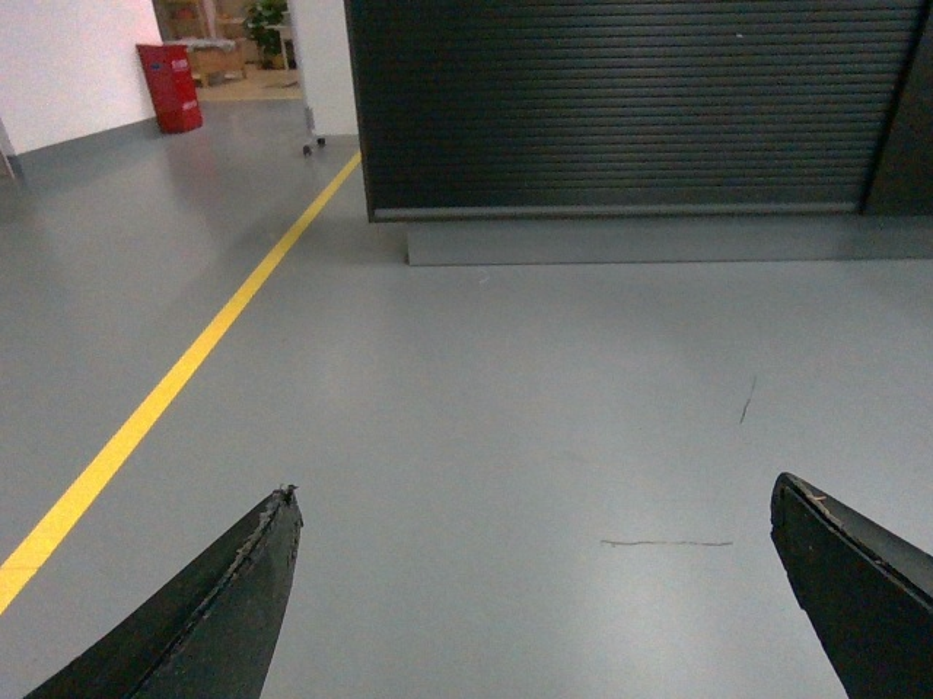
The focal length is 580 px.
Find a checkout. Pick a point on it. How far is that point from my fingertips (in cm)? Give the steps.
Where the fingertips would meet: pixel (531, 492), depth ≈ 10.0 cm
Checkout: pixel (627, 109), depth ≈ 148.6 cm
Forward = object depth - fingertip depth = 148.6 - 10.0 = 138.6 cm
Right of the fingertips ≈ 36.7 cm
Down from the fingertips ≈ -66.7 cm
Straight-line distance = sqrt(forward^2 + right^2 + down^2) = sqrt(138.6^2 + 36.7^2 + (-66.7)^2) = 158.1 cm
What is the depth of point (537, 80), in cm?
145.3
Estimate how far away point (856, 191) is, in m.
1.58
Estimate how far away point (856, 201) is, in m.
1.60
